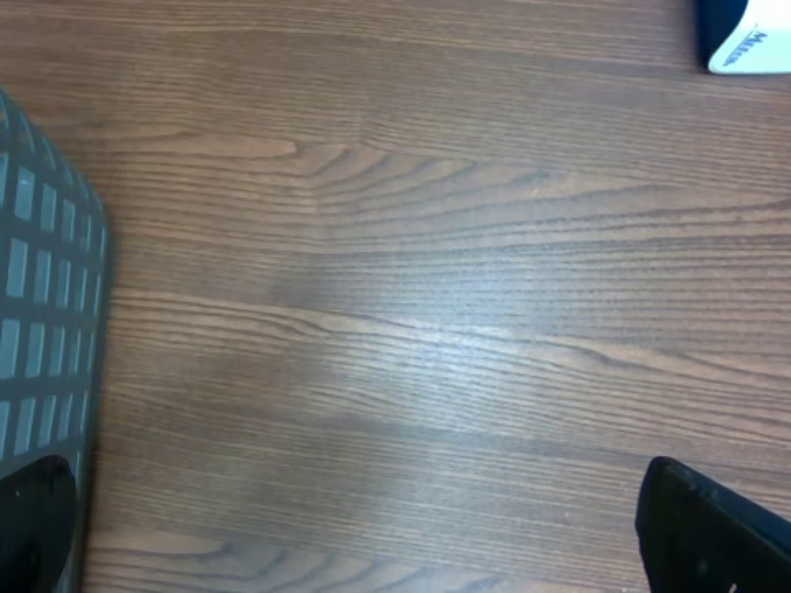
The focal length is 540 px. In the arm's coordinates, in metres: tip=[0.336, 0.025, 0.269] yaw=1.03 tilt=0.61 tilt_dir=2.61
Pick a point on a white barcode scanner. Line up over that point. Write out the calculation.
White barcode scanner: pixel (762, 35)
Going straight down, the gripper lands at: (346, 409)
Gap right in the picture ~ 0.274 m
Gap up in the picture ~ 0.249 m
Picture right, in the arm's axes = (cos(yaw), sin(yaw)) = (cos(1.03), sin(1.03)) = (0.515, 0.857)
Picture up, in the arm's axes = (-sin(yaw), cos(yaw)) = (-0.857, 0.515)
Move = gap right * picture right + gap up * picture up = 0.274 * (0.515, 0.857) + 0.249 * (-0.857, 0.515) = (-0.072, 0.363) m
Goal = tip + move = (0.336, 0.025) + (-0.072, 0.363) = (0.264, 0.388) m
Distance to move = sqrt((-0.072)**2 + 0.363**2) = 0.370 m
Lined up already (within 0.02 m)? 0.370 >= 0.02, so no
